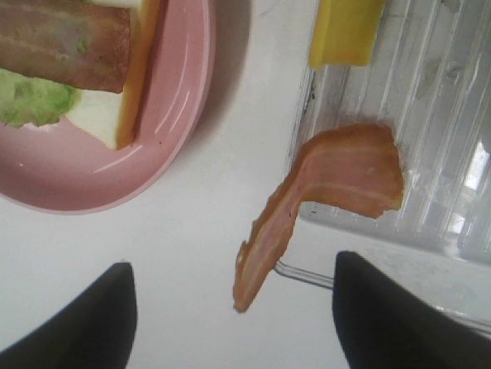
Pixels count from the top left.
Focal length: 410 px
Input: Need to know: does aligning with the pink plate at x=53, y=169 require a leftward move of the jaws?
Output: yes
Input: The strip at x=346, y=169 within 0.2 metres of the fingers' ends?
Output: yes
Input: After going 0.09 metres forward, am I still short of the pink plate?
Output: yes
